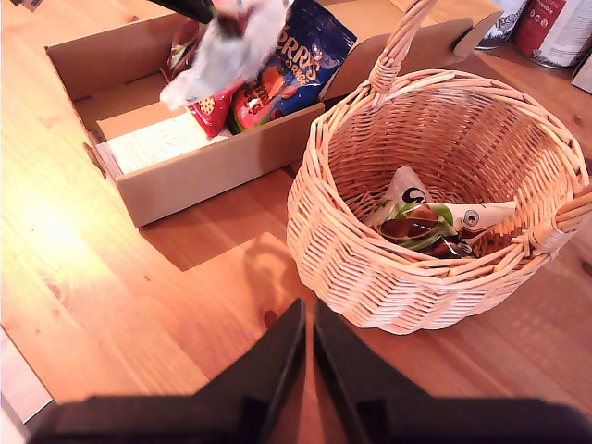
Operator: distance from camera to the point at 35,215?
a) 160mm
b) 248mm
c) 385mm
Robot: c
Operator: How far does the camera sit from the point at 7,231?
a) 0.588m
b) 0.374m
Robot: b
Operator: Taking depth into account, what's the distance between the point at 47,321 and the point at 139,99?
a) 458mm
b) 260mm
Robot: b
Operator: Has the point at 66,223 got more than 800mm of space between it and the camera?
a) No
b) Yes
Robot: a
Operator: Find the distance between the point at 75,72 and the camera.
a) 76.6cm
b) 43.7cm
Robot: b
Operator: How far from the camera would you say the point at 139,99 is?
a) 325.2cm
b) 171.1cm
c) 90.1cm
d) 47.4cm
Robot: d
